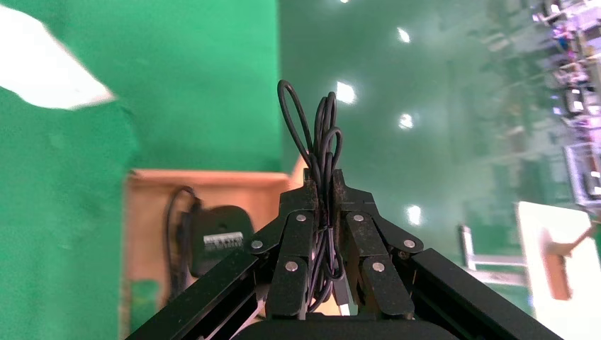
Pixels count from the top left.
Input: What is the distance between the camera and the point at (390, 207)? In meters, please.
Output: That's 1.684 m.
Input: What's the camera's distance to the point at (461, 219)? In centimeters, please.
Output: I'd estimate 201.1 cm.
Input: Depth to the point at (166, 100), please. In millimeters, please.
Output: Close to 371 mm.
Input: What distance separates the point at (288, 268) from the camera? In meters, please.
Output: It's about 0.088 m away.
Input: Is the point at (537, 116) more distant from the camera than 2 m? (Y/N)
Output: Y.
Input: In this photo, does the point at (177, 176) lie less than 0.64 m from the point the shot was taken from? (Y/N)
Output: Y.
